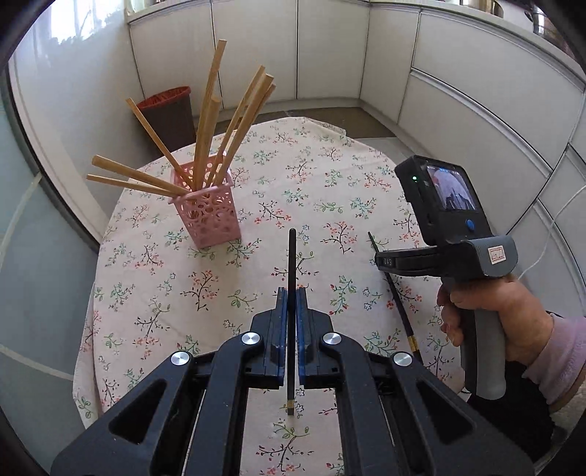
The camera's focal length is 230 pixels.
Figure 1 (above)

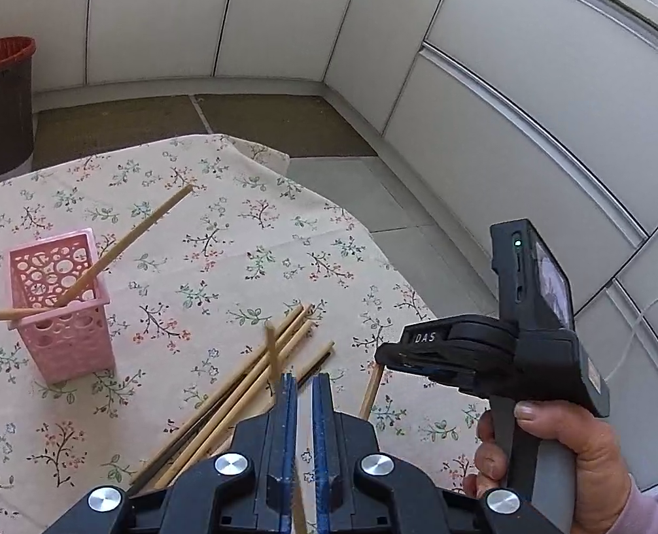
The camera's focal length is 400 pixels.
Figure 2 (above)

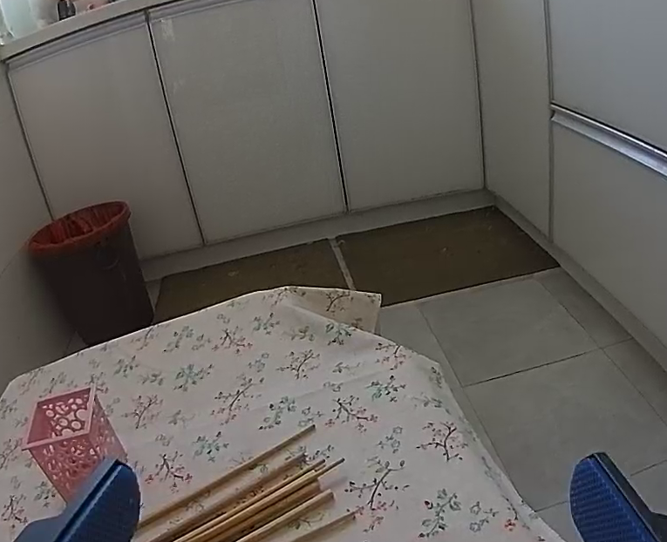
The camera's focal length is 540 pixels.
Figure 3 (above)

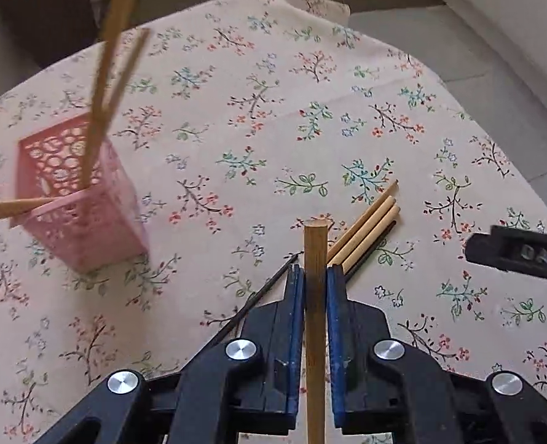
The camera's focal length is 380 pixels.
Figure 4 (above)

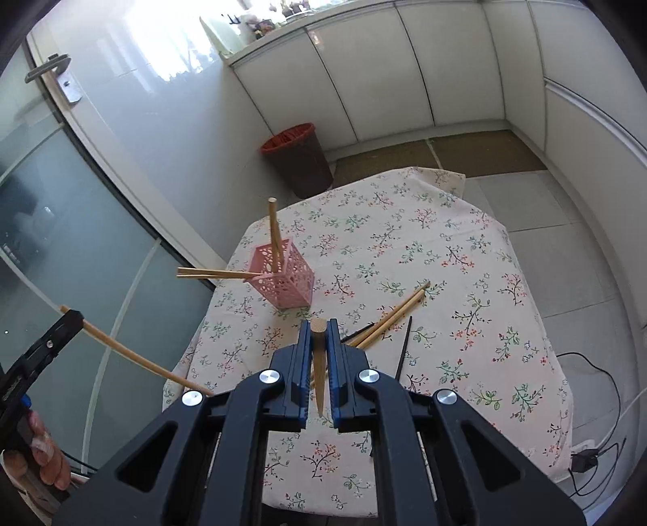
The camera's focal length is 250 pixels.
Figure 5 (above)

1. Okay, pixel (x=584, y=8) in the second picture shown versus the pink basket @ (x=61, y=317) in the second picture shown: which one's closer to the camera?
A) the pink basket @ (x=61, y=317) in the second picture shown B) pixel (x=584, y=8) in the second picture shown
A) the pink basket @ (x=61, y=317) in the second picture shown
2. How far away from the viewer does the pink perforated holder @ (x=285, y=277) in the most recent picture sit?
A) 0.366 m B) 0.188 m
A) 0.366 m
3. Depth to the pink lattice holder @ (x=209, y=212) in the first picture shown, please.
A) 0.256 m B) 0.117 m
A) 0.256 m
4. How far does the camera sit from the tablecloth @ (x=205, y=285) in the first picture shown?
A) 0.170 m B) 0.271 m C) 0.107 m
B) 0.271 m
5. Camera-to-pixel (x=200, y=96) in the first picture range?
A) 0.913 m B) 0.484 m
A) 0.913 m
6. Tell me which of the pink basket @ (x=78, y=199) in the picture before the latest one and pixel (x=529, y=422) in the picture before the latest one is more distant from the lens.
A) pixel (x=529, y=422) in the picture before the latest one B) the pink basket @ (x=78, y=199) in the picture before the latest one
B) the pink basket @ (x=78, y=199) in the picture before the latest one
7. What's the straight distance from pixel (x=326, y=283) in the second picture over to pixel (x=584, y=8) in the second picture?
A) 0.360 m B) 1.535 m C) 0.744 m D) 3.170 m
C) 0.744 m
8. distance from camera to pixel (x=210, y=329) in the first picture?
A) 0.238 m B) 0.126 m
A) 0.238 m
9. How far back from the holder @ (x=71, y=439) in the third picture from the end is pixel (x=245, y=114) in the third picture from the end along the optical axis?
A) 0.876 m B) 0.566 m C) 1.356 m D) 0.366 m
A) 0.876 m
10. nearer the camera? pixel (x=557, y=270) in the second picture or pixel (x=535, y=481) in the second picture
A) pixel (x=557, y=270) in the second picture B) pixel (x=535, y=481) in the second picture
B) pixel (x=535, y=481) in the second picture
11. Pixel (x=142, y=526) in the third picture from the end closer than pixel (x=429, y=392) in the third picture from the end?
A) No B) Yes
B) Yes
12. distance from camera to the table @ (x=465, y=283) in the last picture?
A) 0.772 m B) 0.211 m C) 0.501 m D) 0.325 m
D) 0.325 m
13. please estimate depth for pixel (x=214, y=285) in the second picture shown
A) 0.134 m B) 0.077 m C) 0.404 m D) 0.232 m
C) 0.404 m
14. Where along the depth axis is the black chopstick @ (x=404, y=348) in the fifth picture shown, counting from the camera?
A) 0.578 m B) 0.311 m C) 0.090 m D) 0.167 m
B) 0.311 m
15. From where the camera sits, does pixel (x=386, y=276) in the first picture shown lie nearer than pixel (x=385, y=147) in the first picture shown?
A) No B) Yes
B) Yes
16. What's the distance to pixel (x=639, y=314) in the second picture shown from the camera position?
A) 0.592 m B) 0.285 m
A) 0.592 m
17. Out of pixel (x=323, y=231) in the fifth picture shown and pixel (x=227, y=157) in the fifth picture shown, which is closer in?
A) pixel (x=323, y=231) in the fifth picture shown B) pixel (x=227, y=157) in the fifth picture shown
A) pixel (x=323, y=231) in the fifth picture shown
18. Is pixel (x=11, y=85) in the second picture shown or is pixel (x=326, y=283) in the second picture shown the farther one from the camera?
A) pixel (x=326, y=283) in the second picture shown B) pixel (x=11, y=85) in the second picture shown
B) pixel (x=11, y=85) in the second picture shown
